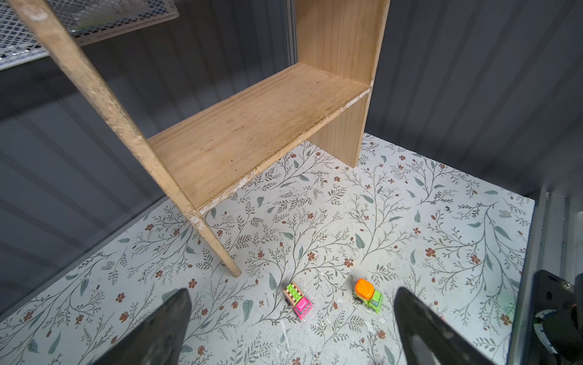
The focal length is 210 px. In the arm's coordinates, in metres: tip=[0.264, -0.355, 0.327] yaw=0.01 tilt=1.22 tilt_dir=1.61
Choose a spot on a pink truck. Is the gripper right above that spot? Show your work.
Pink truck: pixel (298, 302)
Where the gripper would land: (309, 363)
Offset right in the picture ≈ -0.012 m
Offset up in the picture ≈ 0.073 m
Picture right, in the arm's axes = (cos(yaw), sin(yaw)) = (cos(0.01), sin(0.01)) = (1.000, 0.010)
Picture up, in the arm's axes = (-sin(yaw), cos(yaw)) = (-0.010, 1.000)
Move = offset right × picture right + offset up × picture up = -0.012 × (1.000, 0.010) + 0.073 × (-0.010, 1.000) = (-0.013, 0.073) m
Target = tip + move = (0.264, -0.355) + (-0.013, 0.073) = (0.251, -0.282) m
Length of the move = √((-0.013)² + 0.073²) = 0.074 m
Lined up (within 0.02 m)? 0.074 ≥ 0.02, so no
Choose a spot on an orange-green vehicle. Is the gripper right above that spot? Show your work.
Orange-green vehicle: pixel (367, 295)
Where the gripper would land: (309, 363)
Offset right in the picture ≈ 0.105 m
Offset up in the picture ≈ 0.078 m
Picture right, in the arm's axes = (cos(yaw), sin(yaw)) = (cos(0.01), sin(0.01)) = (1.000, 0.010)
Picture up, in the arm's axes = (-sin(yaw), cos(yaw)) = (-0.010, 1.000)
Move = offset right × picture right + offset up × picture up = 0.105 × (1.000, 0.010) + 0.078 × (-0.010, 1.000) = (0.104, 0.079) m
Target = tip + move = (0.264, -0.355) + (0.104, 0.079) = (0.368, -0.276) m
Length of the move = √(0.104² + 0.079²) = 0.131 m
Lined up (within 0.02 m)? 0.131 ≥ 0.02, so no
